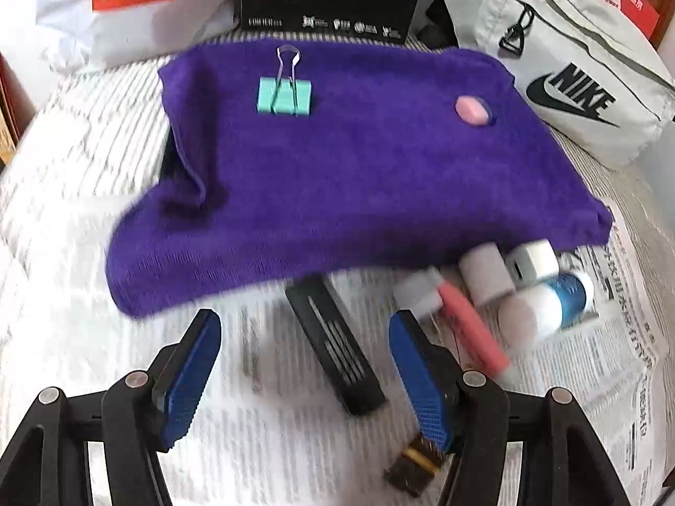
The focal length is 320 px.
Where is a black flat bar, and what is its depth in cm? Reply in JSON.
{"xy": [335, 344], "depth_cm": 15.2}
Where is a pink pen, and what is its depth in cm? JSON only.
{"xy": [472, 329], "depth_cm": 15.7}
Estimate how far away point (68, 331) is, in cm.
14.5
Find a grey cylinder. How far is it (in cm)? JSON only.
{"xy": [484, 274], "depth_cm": 16.6}
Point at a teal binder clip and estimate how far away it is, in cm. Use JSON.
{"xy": [284, 95], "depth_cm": 23.9}
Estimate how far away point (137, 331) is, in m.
0.154
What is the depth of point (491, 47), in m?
0.281
